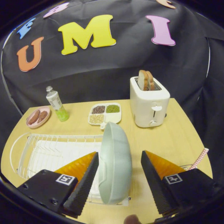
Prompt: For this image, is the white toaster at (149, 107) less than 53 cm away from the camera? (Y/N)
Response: Y

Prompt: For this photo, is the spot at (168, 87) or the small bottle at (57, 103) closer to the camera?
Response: The small bottle at (57, 103) is the nearer one.

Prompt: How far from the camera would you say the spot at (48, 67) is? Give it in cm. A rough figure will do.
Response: Roughly 52 cm from the viewpoint.

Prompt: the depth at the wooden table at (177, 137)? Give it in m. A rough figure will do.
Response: 0.34 m or so.

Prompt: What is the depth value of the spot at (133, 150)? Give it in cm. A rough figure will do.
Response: Around 32 cm.

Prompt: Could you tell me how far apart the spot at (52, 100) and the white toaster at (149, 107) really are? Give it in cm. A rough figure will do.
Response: Approximately 42 cm.

